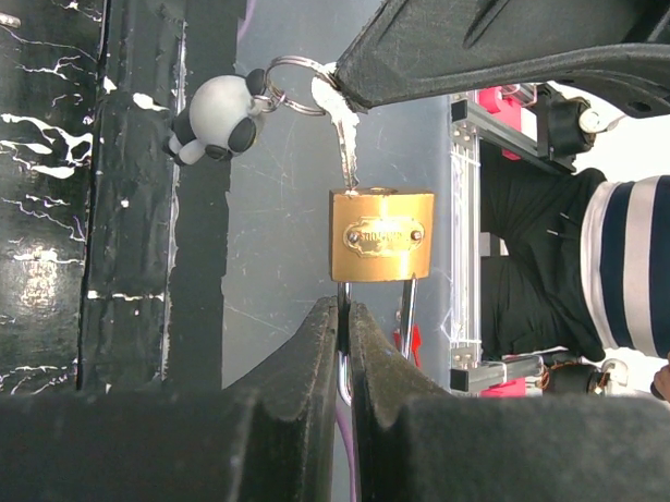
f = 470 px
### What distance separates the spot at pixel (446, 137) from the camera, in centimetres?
73.1 cm

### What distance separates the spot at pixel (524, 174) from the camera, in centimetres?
100.4 cm

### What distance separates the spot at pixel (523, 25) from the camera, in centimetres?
12.5 cm

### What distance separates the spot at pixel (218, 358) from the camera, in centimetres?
43.7 cm

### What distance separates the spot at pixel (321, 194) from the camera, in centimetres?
54.0 cm

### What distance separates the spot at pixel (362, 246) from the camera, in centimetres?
13.1 cm

